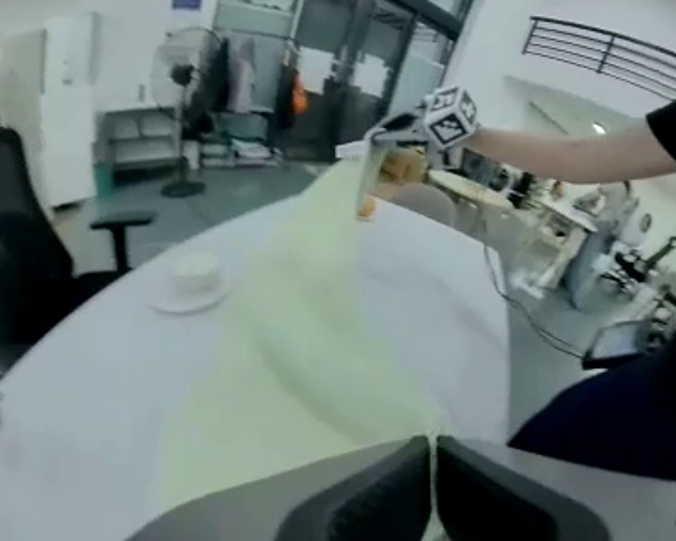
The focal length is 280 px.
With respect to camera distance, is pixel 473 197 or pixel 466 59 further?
pixel 466 59

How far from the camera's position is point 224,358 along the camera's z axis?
376 mm

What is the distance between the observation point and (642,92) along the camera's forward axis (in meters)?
1.881

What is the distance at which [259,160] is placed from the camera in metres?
3.375

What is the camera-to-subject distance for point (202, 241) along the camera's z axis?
1.979ft

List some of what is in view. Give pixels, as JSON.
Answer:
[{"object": "towel", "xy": [279, 334]}]

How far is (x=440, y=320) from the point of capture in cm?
50.1

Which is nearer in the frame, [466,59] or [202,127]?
[202,127]

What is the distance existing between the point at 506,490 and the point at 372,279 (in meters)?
0.532

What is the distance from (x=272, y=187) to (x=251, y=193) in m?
0.268

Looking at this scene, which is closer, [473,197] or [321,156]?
[473,197]

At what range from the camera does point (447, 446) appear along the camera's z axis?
8.1cm

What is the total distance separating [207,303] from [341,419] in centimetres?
28.6

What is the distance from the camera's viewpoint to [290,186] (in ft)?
10.230

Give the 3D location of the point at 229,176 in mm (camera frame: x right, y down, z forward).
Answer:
(-1200, -1013, 3059)

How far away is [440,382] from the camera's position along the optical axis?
37.3 centimetres

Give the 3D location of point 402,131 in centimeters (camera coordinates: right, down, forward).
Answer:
(10.8, -26.7, 49.4)

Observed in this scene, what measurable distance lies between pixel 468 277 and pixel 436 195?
0.577m
